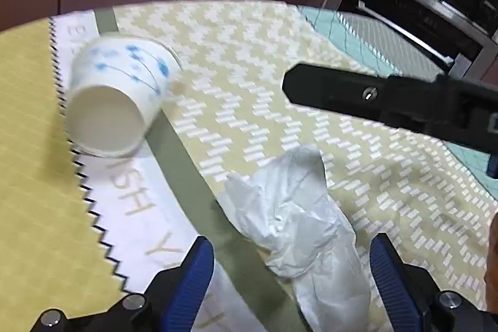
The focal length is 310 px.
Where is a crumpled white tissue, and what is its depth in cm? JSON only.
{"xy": [303, 234], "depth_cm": 14.4}
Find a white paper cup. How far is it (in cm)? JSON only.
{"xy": [121, 99], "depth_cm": 14.6}
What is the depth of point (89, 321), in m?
0.07
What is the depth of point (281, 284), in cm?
15.7
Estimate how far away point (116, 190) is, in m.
0.16
